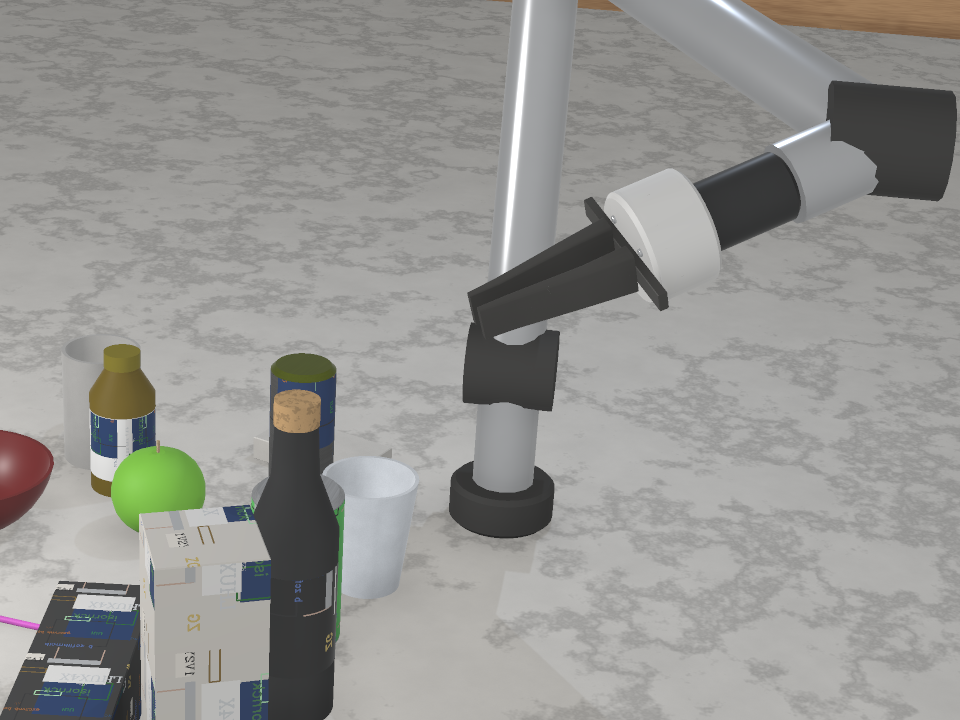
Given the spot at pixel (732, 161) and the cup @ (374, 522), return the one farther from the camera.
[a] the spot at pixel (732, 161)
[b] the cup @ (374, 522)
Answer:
a
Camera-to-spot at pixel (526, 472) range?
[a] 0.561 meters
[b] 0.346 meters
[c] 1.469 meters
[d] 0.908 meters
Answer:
c
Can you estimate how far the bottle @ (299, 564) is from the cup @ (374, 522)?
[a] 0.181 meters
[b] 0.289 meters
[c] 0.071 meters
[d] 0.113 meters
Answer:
a
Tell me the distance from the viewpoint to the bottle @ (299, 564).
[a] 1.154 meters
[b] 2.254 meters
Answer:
a
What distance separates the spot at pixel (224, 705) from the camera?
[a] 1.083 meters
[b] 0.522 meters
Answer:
a
